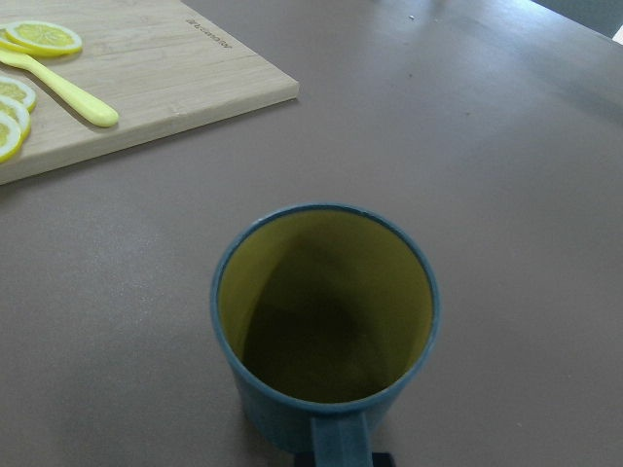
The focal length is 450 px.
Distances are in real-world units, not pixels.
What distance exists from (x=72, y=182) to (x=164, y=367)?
0.512 ft

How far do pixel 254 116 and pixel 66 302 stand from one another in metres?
0.248

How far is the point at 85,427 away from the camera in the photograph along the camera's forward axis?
0.675 feet

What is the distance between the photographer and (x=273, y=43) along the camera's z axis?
559 mm

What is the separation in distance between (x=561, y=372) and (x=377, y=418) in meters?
0.203

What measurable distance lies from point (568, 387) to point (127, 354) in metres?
0.271

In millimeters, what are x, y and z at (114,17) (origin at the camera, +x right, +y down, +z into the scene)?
(-203, -225, 464)

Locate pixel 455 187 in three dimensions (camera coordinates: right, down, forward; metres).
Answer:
(0.136, -0.046, 0.429)

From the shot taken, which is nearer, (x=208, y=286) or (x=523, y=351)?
(x=208, y=286)

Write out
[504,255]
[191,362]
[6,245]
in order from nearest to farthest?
[191,362], [6,245], [504,255]

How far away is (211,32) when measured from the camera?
0.497 m

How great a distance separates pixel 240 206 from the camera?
0.336m

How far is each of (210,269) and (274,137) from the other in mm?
169

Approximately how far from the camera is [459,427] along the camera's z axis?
9.98 inches

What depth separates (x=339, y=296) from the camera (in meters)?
0.220

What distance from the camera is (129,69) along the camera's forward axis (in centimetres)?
39.9

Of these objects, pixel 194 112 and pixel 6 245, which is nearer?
pixel 6 245

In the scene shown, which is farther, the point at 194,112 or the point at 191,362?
the point at 194,112

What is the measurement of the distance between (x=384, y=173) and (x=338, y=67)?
0.208 meters

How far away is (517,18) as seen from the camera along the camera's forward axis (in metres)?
0.963

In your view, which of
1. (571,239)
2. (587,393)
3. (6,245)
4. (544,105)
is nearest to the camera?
(6,245)

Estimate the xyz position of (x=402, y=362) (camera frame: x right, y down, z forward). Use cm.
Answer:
(3.9, 5.5, 19.6)

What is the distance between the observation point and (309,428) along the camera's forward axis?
148 millimetres
